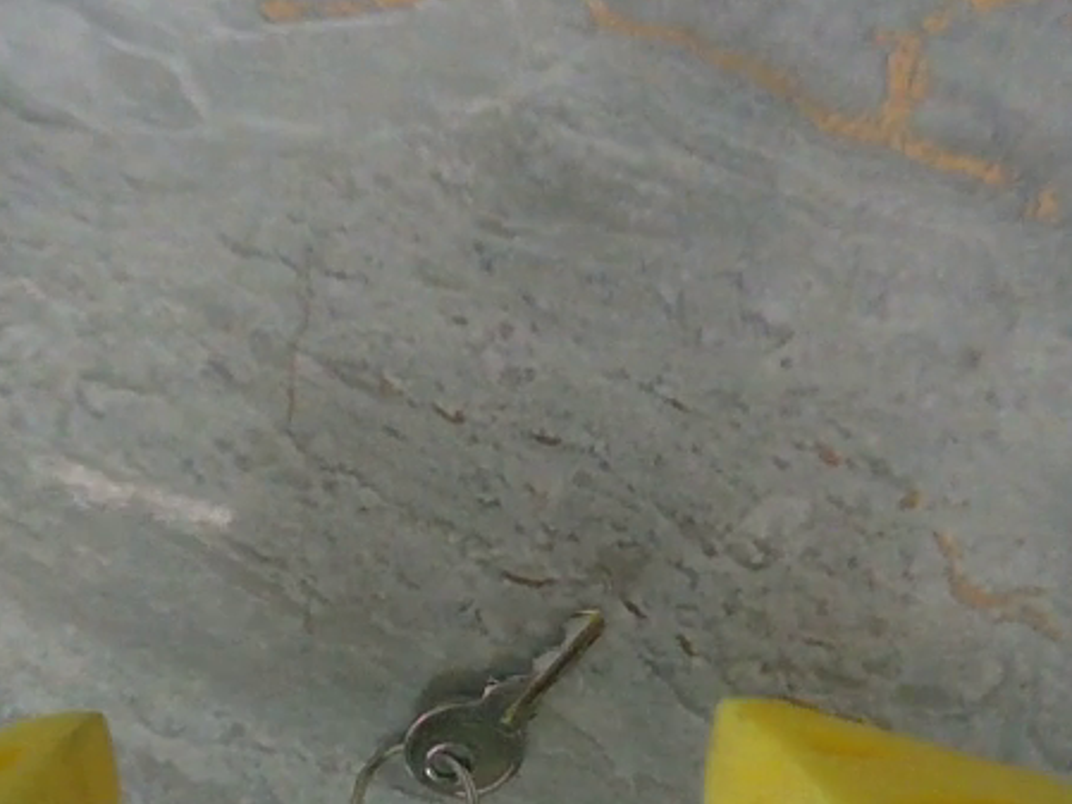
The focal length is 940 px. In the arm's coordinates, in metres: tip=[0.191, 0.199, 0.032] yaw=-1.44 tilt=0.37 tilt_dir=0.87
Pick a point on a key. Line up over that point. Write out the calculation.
Key: pixel (476, 733)
Going straight down, the gripper lands at: (449, 671)
Error right in the image: about 0.003 m
Error up in the image: about -0.007 m
Image right, in the arm's axes = (cos(yaw), sin(yaw)) = (cos(-1.44), sin(-1.44)) = (0.130, -0.991)
Image up, in the arm's axes = (-sin(yaw), cos(yaw)) = (0.991, 0.130)
Move = error right * image right + error up * image up = 0.003 * (0.130, -0.991) + (-0.007) * (0.991, 0.130) = (-0.007, -0.004) m
New position = tip + move = (0.191, 0.199) + (-0.007, -0.004) = (0.184, 0.195) m
Length of the move = sqrt((-0.007)^2 + (-0.004)^2) = 0.008 m
Lined up before moving (within 0.02 m)? 0.008 < 0.02, so yes
